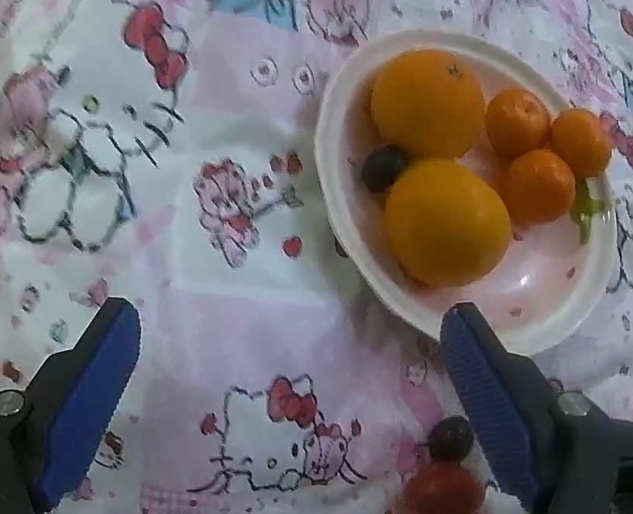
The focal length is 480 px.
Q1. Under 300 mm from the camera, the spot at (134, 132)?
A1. yep

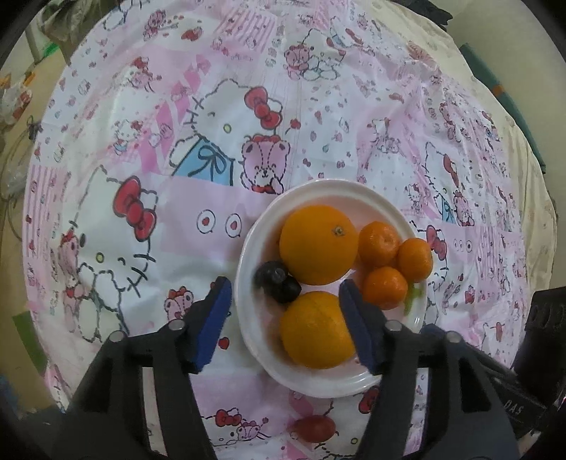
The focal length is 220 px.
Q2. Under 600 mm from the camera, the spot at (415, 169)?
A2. yep

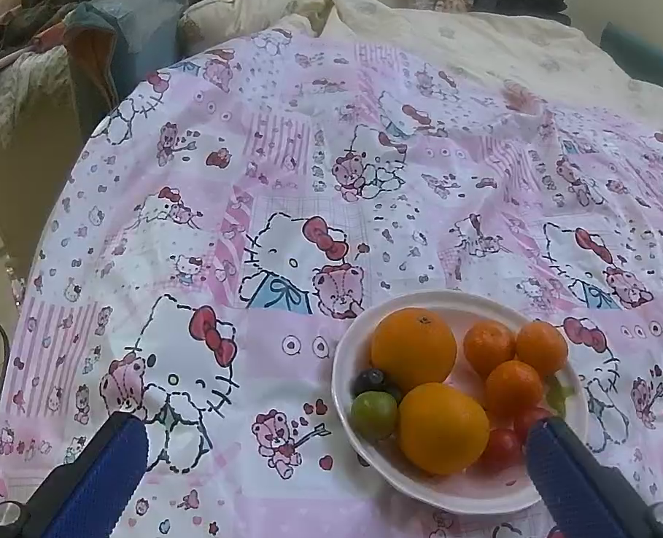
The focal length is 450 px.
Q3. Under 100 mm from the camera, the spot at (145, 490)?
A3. nope

